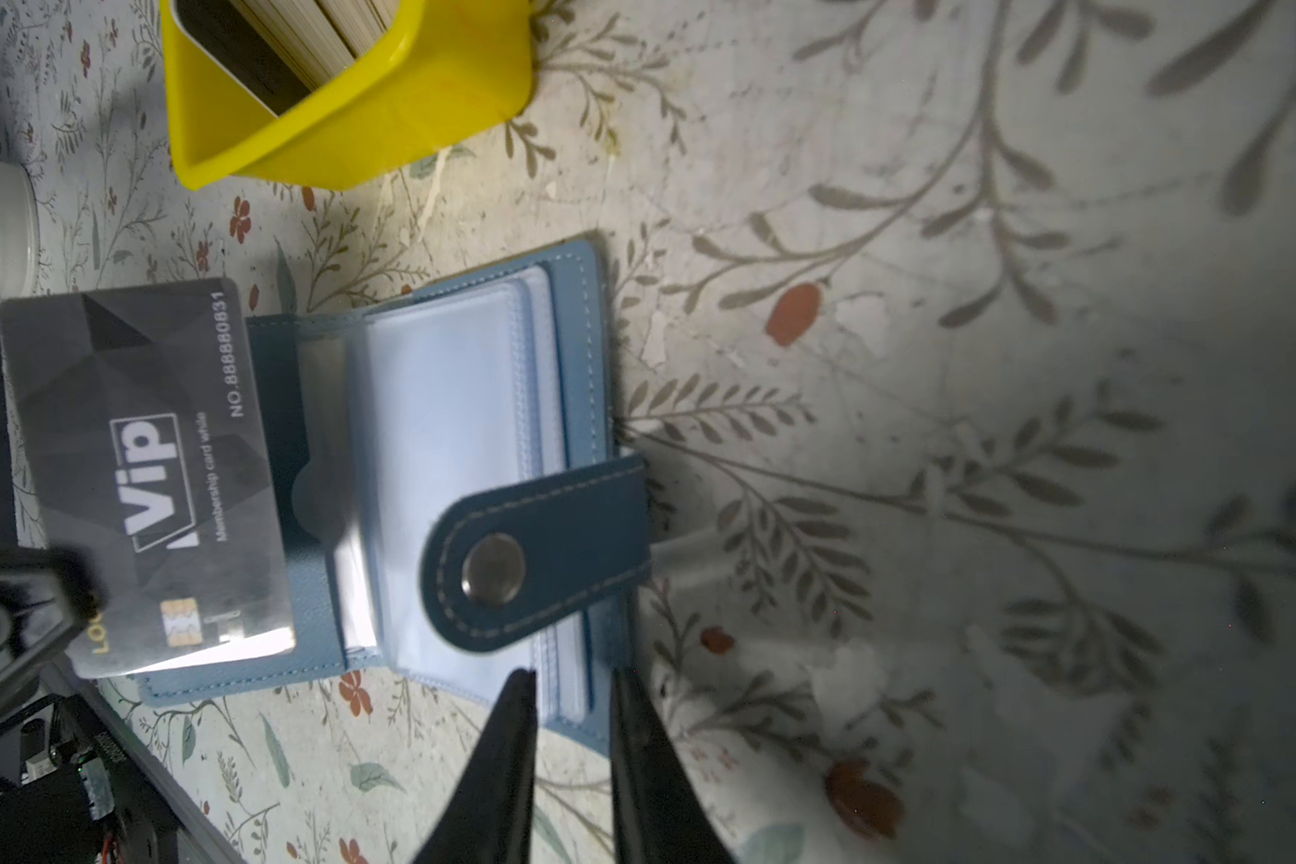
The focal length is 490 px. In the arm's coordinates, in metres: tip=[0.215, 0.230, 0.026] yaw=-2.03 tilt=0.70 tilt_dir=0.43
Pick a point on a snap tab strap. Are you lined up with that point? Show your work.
Snap tab strap: at (534, 551)
Where the gripper would land if it went straight down: (611, 670)
Gap right in the image ≈ 0.005 m (measured in the arm's xy plane; from this camera angle, the point appears left of the landing spot)
Gap up in the image ≈ 0.034 m
Image right, in the arm's axes = (cos(yaw), sin(yaw)) = (cos(-2.03), sin(-2.03)) = (-0.443, -0.896)
Image up, in the arm's axes = (-sin(yaw), cos(yaw)) = (0.896, -0.443)
Move = gap right × image right + gap up × image up = 0.005 × (-0.443, -0.896) + 0.034 × (0.896, -0.443) = (0.028, -0.020) m
New position = tip + move = (0.215, 0.230) + (0.028, -0.020) = (0.243, 0.210) m
Distance to move = √(0.028² + (-0.020)²) = 0.034 m
Lined up (within 0.02 m)? 0.034 ≥ 0.02, so no
